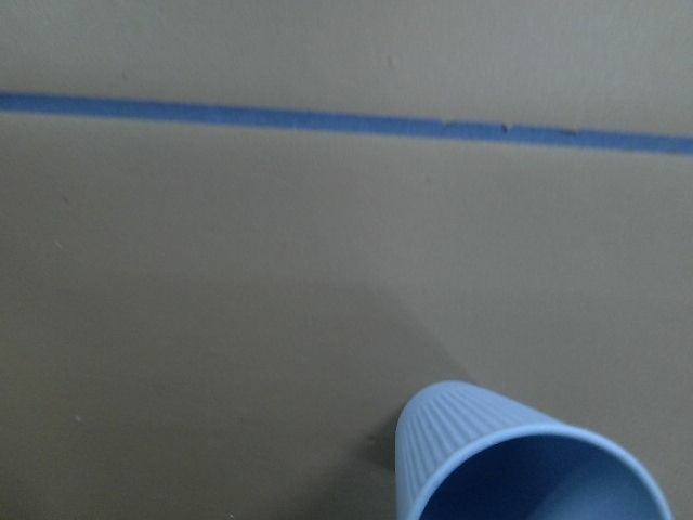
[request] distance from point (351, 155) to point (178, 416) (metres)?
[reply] It comes to 0.155 m.
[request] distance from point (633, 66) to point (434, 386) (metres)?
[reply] It comes to 0.194 m.
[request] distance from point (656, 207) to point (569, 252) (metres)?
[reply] It comes to 0.052 m.
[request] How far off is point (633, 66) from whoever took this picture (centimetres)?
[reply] It's roughly 25.9 cm from the lens.
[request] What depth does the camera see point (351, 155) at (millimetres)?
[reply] 253 mm from the camera.
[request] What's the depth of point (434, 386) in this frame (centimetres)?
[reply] 25.2 cm, roughly.
